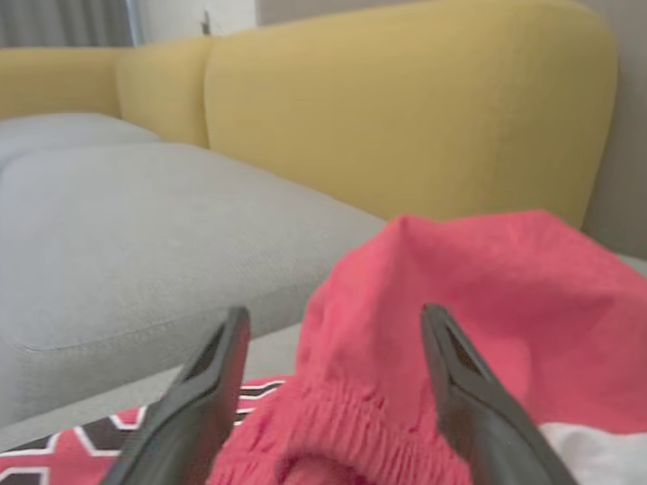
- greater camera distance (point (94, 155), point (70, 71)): point (70, 71)
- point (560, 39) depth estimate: 0.604 meters
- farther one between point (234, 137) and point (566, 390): point (234, 137)
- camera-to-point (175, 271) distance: 0.499 meters
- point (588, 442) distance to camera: 0.130 meters
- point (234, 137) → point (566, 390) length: 1.247 meters
